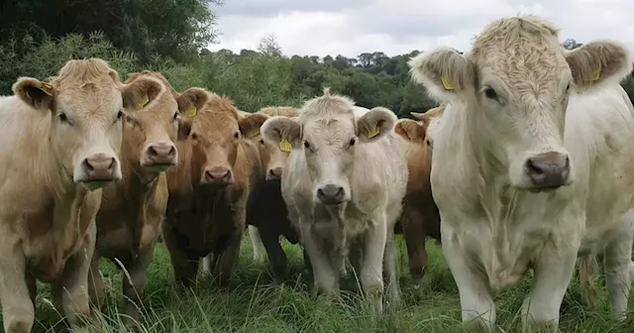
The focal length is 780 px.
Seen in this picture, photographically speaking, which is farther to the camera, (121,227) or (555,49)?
(121,227)

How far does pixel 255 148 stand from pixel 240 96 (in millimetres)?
10131

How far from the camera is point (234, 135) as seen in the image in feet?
23.2

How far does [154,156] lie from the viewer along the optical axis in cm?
556

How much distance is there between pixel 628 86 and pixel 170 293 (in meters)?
15.2

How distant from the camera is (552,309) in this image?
439cm

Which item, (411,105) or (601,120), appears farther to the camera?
(411,105)

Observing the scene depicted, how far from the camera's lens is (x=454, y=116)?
4.78m

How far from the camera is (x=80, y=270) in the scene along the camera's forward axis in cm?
532

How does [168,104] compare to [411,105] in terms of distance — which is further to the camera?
[411,105]

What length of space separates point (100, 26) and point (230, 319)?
14806 mm

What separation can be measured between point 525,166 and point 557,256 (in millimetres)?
886

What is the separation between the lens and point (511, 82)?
3.91m

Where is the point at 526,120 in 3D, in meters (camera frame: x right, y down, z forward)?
(1.03, -0.23, 3.81)

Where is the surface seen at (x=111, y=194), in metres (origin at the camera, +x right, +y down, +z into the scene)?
(-1.58, 0.22, 5.98)

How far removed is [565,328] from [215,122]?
11.5 feet

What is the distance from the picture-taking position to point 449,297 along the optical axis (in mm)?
6965

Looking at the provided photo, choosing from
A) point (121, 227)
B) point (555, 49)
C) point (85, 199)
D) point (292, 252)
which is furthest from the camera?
point (292, 252)

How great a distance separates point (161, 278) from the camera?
756 centimetres

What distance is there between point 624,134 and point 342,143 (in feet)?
6.94

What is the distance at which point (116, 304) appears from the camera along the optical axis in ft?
20.6

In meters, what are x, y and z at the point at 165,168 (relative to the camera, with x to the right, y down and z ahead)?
(-1.09, 0.02, 5.64)

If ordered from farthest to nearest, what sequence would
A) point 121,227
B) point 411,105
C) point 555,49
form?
point 411,105, point 121,227, point 555,49
